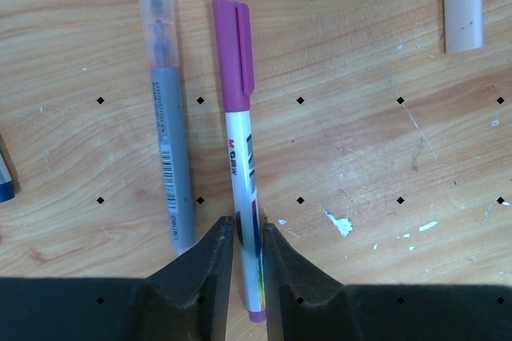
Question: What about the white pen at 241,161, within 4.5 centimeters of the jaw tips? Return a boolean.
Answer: True

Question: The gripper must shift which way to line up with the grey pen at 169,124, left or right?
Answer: Left

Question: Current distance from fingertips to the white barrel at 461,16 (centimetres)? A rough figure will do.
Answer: 12 centimeters

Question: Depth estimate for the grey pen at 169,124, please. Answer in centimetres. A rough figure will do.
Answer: 13 centimeters

